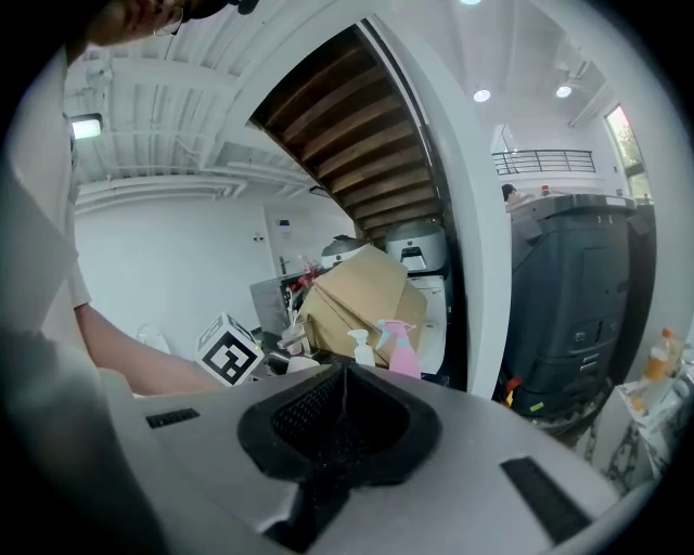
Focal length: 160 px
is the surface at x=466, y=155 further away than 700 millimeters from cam nope
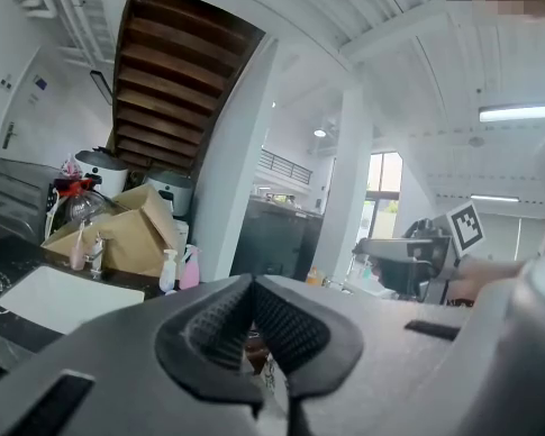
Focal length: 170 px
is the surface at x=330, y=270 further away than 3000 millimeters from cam nope
